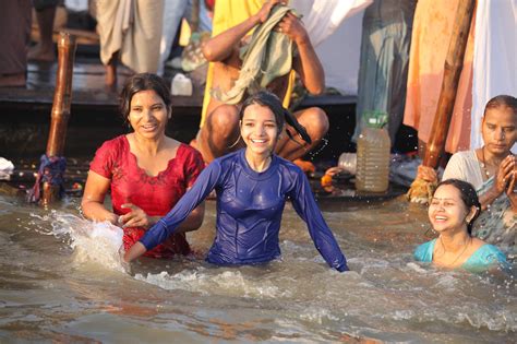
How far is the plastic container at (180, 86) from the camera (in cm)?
1525.2
